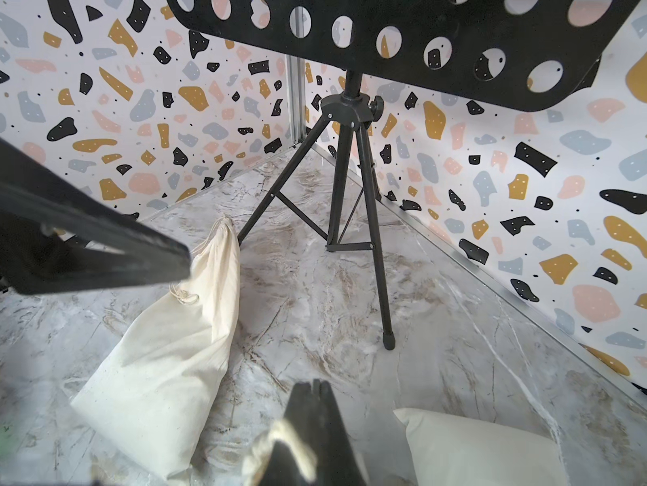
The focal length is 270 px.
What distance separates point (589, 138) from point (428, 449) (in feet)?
1.275

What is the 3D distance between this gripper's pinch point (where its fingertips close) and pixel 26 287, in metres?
0.117

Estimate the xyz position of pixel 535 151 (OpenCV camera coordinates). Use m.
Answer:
(0.298, -0.120, 0.394)

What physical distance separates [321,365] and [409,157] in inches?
15.99

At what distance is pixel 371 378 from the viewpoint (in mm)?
401

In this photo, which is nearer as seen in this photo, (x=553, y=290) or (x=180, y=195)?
(x=553, y=290)

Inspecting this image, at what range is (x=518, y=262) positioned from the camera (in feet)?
1.609

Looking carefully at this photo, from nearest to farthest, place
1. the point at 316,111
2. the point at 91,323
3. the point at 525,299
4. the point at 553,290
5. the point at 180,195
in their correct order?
1. the point at 91,323
2. the point at 553,290
3. the point at 525,299
4. the point at 180,195
5. the point at 316,111

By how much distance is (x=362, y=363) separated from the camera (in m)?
0.412

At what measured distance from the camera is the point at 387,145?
0.583m

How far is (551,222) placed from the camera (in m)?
0.422

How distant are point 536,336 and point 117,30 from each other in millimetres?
825

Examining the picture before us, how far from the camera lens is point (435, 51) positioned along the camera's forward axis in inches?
9.48

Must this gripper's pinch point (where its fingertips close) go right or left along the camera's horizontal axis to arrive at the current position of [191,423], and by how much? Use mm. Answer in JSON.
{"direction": "left", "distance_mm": 148}

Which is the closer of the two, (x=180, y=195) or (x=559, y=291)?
(x=559, y=291)

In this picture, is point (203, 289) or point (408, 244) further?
point (408, 244)

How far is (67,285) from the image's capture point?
0.105 m

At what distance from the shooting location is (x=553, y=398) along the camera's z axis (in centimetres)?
40.1

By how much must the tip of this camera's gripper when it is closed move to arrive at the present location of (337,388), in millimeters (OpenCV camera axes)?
(22, 144, 295)

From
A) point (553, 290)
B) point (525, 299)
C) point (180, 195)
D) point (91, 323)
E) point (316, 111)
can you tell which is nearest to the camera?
point (91, 323)

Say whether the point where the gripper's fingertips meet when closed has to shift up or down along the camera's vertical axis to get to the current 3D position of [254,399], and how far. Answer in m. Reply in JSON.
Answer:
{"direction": "down", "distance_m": 0.154}

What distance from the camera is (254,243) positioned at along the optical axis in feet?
1.767

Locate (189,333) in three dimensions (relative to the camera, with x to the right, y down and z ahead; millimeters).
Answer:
(-187, 116, 369)

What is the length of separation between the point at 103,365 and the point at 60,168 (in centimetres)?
37.3

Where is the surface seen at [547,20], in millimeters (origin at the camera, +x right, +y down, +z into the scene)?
(163, -151, 204)

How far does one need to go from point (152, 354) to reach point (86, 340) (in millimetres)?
187

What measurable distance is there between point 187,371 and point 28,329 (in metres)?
0.342
